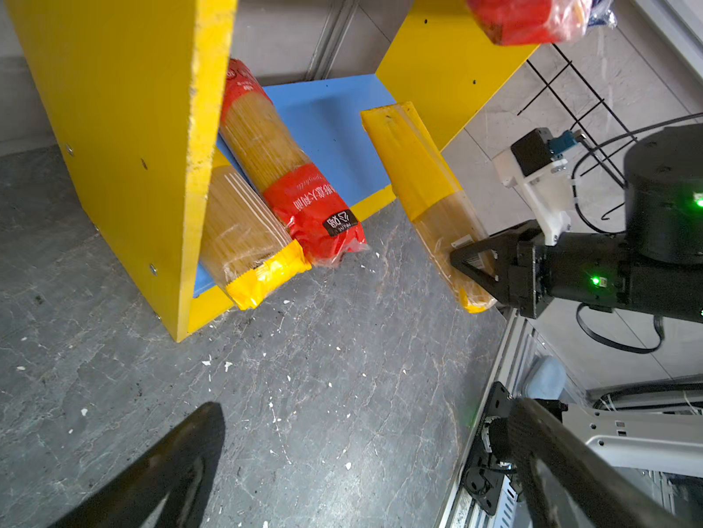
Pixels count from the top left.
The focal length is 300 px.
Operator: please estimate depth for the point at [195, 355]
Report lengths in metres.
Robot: 0.379 m
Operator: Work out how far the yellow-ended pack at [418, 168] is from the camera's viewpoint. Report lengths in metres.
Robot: 0.346 m
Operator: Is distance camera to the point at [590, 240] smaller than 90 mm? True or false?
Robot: false
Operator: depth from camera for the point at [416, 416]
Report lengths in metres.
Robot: 0.484 m
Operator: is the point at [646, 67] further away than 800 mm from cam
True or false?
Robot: false
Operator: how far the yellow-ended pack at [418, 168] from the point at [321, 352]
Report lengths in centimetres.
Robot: 28.3 cm
